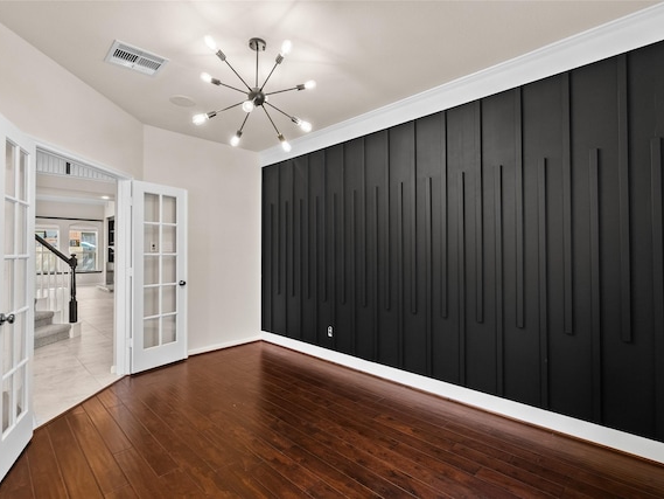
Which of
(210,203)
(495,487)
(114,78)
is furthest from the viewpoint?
(210,203)

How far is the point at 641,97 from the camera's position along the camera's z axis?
229 cm

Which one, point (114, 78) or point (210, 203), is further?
point (210, 203)

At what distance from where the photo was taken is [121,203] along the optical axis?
13.2 feet

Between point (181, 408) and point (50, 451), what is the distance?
912mm

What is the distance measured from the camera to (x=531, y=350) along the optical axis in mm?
2756

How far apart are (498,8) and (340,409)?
10.8 feet

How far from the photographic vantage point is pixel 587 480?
208cm

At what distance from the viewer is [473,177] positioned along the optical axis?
3121mm

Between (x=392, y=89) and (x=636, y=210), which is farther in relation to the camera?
(x=392, y=89)

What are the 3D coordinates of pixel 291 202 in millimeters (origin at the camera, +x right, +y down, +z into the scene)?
(-595, -681, 5010)

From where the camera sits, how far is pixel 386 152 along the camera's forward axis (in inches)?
151

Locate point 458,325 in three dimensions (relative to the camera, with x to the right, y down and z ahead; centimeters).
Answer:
(119, 72, 322)

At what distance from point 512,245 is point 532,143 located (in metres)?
0.85

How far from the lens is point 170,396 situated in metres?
3.35

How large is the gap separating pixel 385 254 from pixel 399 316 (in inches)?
27.3

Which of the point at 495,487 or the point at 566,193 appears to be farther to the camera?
the point at 566,193

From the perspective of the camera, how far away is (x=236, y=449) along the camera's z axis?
2.46 metres

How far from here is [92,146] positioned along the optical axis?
11.1ft

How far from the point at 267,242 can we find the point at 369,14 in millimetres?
3669

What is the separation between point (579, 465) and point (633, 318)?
1047mm

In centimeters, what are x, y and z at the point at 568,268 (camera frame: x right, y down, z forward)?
(180, 14, 257)

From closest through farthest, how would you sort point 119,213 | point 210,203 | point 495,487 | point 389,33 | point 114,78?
point 495,487, point 389,33, point 114,78, point 119,213, point 210,203
